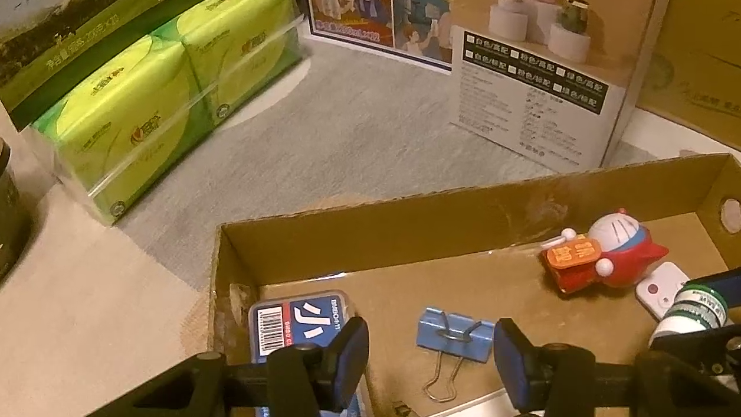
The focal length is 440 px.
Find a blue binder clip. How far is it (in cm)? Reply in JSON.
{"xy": [443, 332], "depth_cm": 22.9}
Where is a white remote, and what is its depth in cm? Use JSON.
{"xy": [659, 287], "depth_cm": 25.4}
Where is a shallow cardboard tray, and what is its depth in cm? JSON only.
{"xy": [459, 249], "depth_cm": 27.3}
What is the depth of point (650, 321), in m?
0.250
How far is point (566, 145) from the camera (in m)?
0.310
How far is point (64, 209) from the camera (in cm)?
29.8
